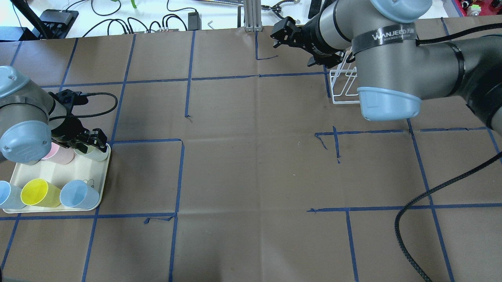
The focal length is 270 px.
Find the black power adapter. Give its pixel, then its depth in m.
(194, 21), 1.197 m
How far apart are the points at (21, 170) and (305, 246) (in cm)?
91.3
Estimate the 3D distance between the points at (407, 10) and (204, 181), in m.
0.667
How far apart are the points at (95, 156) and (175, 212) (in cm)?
30.6
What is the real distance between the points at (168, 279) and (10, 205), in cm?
50.6
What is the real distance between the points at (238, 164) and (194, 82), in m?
0.354
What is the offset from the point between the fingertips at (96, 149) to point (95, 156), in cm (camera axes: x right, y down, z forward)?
-1.2, 2.0, 1.8
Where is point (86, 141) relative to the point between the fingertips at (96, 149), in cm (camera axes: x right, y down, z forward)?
1.9, -2.6, -8.2
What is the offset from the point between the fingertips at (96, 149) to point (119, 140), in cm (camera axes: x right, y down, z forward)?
2.9, -3.0, 8.6
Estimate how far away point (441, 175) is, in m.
0.801
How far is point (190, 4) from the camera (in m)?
1.274
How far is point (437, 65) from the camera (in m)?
0.344
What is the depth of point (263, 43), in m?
1.043
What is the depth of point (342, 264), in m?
0.719
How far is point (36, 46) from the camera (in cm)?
111.3
